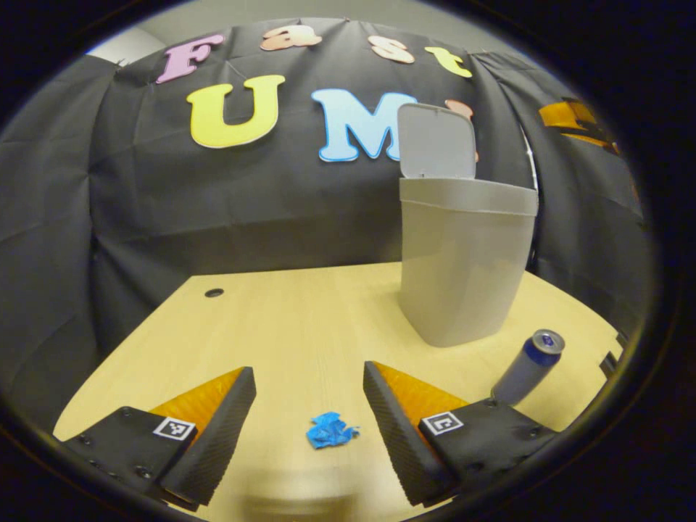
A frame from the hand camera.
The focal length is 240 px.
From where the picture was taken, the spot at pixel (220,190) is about 0.626 m away.
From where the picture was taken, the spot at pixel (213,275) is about 0.711 m away.
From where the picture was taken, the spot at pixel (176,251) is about 0.653 m away.
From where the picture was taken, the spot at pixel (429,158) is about 0.467 m away.
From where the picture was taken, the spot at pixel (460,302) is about 0.334 m away.
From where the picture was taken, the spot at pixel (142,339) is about 0.315 m away.
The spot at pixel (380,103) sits 0.638 m from the camera.
